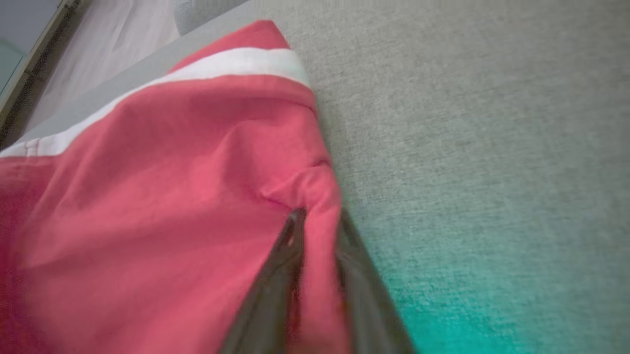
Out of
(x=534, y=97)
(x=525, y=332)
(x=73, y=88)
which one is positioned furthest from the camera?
(x=73, y=88)

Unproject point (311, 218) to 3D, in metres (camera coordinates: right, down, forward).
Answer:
(-0.001, 0.008, 0.092)

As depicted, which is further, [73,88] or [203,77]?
[73,88]

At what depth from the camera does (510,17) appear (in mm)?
113

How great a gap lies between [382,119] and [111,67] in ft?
5.762

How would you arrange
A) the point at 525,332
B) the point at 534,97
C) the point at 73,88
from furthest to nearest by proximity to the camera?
1. the point at 73,88
2. the point at 534,97
3. the point at 525,332

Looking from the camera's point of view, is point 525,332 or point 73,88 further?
point 73,88

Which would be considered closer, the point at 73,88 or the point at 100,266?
the point at 100,266

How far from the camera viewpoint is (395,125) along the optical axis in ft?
0.373

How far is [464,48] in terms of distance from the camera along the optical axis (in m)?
0.115

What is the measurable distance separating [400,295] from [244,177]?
0.078m

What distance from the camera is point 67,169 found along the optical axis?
11.3 centimetres

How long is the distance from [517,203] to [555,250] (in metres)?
0.020

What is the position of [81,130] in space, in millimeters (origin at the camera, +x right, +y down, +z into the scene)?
(-123, -35, 123)

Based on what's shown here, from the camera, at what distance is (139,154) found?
0.107 meters

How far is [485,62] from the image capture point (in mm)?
109

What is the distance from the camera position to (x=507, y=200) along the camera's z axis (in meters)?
0.089

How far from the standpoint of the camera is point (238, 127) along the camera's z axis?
10.3 cm

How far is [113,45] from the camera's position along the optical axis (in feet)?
4.524

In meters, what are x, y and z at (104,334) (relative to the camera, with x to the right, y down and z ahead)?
(-0.092, 0.060, 0.101)

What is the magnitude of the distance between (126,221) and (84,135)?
51 mm

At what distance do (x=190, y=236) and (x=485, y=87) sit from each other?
0.143m

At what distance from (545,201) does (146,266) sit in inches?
6.24
